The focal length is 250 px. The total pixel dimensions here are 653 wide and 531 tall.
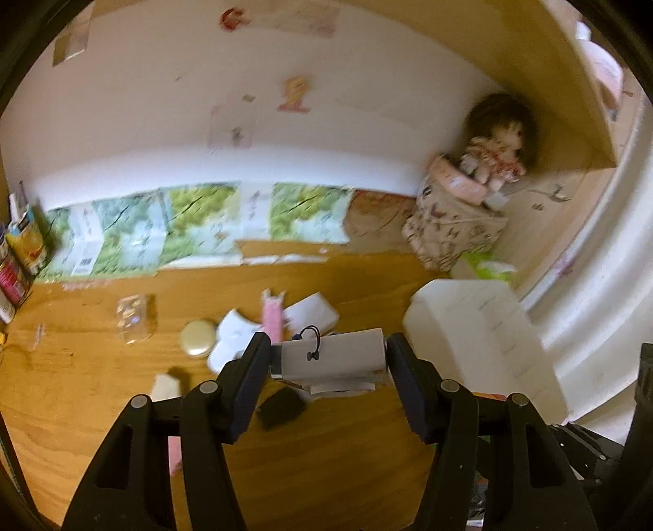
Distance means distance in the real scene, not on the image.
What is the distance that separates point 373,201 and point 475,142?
259mm

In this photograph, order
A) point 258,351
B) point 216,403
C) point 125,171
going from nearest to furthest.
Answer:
point 216,403 → point 258,351 → point 125,171

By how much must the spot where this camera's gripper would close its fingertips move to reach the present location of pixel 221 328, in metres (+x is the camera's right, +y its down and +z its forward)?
(-0.138, 0.037, 0.171)

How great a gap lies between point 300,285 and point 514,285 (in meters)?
0.49

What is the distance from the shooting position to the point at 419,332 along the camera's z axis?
0.35 meters

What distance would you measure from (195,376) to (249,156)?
1.116 ft

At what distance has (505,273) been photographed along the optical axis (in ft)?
1.52

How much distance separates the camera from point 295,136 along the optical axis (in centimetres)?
36.4

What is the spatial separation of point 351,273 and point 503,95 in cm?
52.7

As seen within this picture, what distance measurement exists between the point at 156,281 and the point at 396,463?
441mm

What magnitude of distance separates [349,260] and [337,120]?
258 millimetres

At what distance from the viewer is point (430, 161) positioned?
0.47 metres

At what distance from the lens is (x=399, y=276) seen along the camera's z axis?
0.48 meters

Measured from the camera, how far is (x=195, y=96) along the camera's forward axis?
0.855ft

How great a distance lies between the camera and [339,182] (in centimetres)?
45.4

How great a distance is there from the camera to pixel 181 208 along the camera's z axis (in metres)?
0.39

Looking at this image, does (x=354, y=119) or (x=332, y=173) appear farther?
(x=332, y=173)

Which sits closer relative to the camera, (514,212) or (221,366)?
(221,366)

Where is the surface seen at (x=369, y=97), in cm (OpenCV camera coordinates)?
(7.0, -29.2, 33.8)

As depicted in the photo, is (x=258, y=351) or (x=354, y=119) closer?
(x=258, y=351)

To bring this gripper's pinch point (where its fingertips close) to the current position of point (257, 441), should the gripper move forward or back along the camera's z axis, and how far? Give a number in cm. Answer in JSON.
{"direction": "forward", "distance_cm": 10.3}

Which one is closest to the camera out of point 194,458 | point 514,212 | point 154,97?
point 194,458

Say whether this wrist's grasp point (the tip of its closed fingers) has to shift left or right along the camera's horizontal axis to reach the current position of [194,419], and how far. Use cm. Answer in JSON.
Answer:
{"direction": "left", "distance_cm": 3.9}

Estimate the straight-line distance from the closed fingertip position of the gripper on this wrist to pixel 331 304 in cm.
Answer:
26.6

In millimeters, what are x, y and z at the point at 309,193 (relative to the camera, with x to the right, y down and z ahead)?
(-33, -149, 456)

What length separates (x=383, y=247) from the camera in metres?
0.53

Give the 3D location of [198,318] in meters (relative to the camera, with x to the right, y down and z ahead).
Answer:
(-0.184, 0.065, 0.322)
